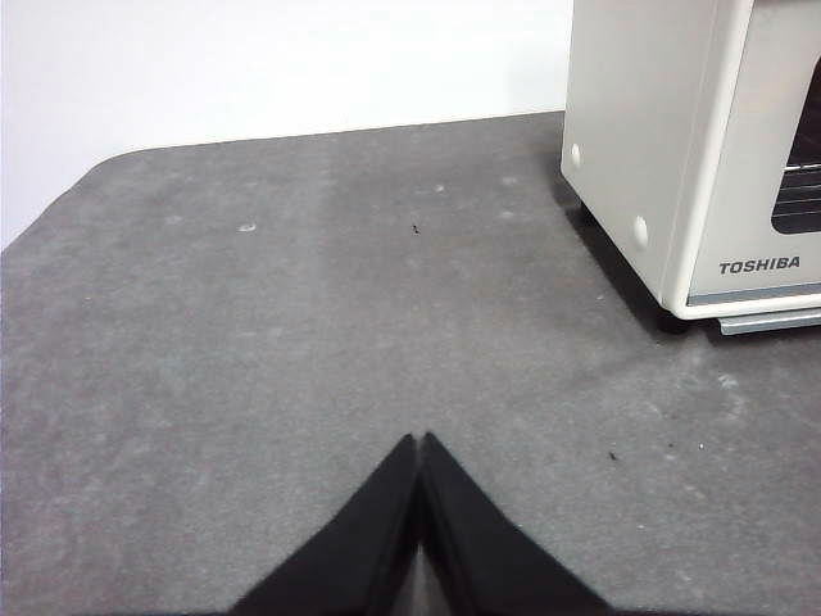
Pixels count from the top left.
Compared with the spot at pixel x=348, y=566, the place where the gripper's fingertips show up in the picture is higher.
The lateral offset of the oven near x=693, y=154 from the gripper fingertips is 12 cm to the right.
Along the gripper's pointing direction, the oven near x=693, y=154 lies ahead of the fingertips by 17 cm.
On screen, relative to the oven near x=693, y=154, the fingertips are lower.
